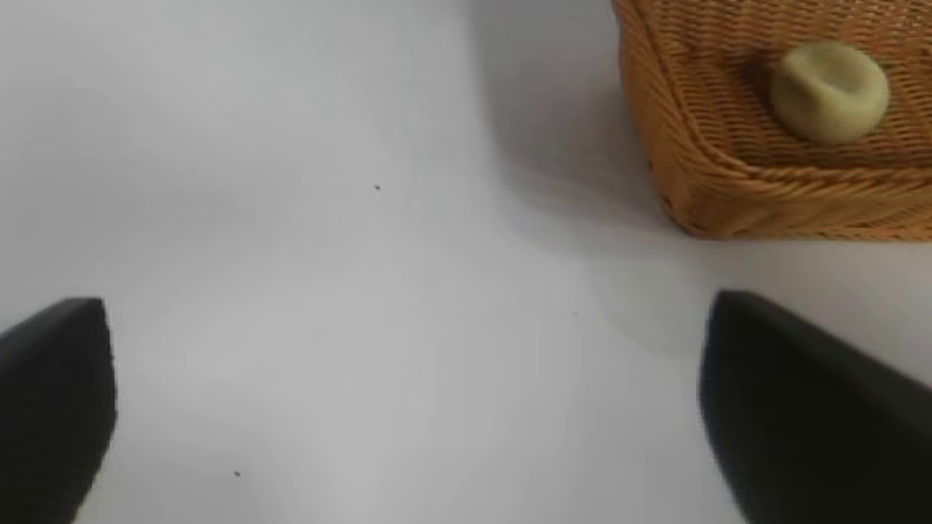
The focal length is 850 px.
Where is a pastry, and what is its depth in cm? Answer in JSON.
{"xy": [829, 90], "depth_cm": 46.9}
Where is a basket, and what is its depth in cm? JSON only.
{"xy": [736, 176], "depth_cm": 36.9}
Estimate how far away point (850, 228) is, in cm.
42.5
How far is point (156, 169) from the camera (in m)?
0.447
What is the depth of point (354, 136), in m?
0.476
